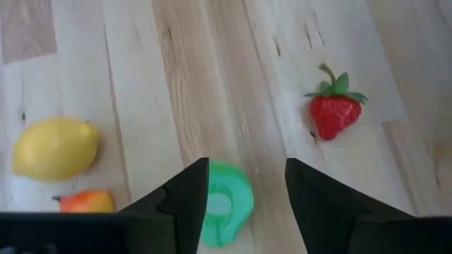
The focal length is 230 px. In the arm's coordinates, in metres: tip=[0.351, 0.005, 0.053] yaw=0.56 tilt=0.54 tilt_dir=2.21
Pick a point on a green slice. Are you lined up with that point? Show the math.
Green slice: pixel (229, 198)
Going straight down, the gripper lands at: (244, 167)
Gap right in the picture ≈ -0.010 m
Gap up in the picture ≈ -0.020 m
Picture right, in the arm's axes = (cos(yaw), sin(yaw)) = (cos(0.56), sin(0.56)) = (0.847, 0.531)
Picture up, in the arm's axes = (-sin(yaw), cos(yaw)) = (-0.531, 0.847)
Move = gap right * picture right + gap up * picture up = -0.010 * (0.847, 0.531) + (-0.020) * (-0.531, 0.847) = (0.002, -0.022) m
New position = tip + move = (0.351, 0.005) + (0.002, -0.022) = (0.353, -0.017) m
Distance to move = sqrt(0.002^2 + (-0.022)^2) = 0.022 m
Lined up (within 0.02 m)? 0.022 >= 0.02, so no
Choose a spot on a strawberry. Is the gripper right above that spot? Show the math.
Strawberry: pixel (335, 104)
Going straight down, the gripper lands at: (244, 167)
Gap right in the picture ≈ 0.058 m
Gap up in the picture ≈ 0.040 m
Picture right, in the arm's axes = (cos(yaw), sin(yaw)) = (cos(0.56), sin(0.56)) = (0.847, 0.531)
Picture up, in the arm's axes = (-sin(yaw), cos(yaw)) = (-0.531, 0.847)
Move = gap right * picture right + gap up * picture up = 0.058 * (0.847, 0.531) + 0.040 * (-0.531, 0.847) = (0.028, 0.065) m
New position = tip + move = (0.351, 0.005) + (0.028, 0.065) = (0.379, 0.070) m
Distance to move = sqrt(0.028^2 + 0.065^2) = 0.071 m
Lined up (within 0.02 m)? 0.071 >= 0.02, so no
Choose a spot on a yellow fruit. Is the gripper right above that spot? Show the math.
Yellow fruit: pixel (55, 147)
Going straight down, the gripper lands at: (244, 167)
Gap right in the picture ≈ -0.122 m
Gap up in the picture ≈ 0.011 m
Picture right, in the arm's axes = (cos(yaw), sin(yaw)) = (cos(0.56), sin(0.56)) = (0.847, 0.531)
Picture up, in the arm's axes = (-sin(yaw), cos(yaw)) = (-0.531, 0.847)
Move = gap right * picture right + gap up * picture up = -0.122 * (0.847, 0.531) + 0.011 * (-0.531, 0.847) = (-0.109, -0.055) m
New position = tip + move = (0.351, 0.005) + (-0.109, -0.055) = (0.242, -0.050) m
Distance to move = sqrt((-0.109)^2 + (-0.055)^2) = 0.122 m
Lined up (within 0.02 m)? 0.122 >= 0.02, so no
